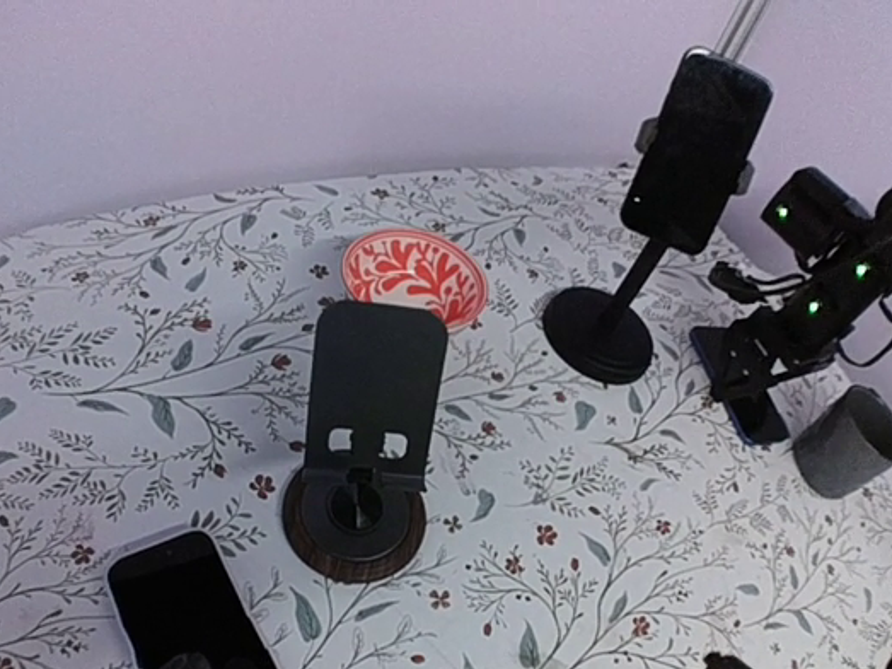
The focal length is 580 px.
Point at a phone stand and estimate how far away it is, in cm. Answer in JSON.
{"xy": [353, 507], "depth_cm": 36.0}
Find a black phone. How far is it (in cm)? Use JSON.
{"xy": [176, 598], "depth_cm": 29.5}
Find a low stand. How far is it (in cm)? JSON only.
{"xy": [597, 333], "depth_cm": 52.5}
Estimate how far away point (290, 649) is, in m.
0.310
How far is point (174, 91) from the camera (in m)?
0.427
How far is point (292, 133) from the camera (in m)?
0.531
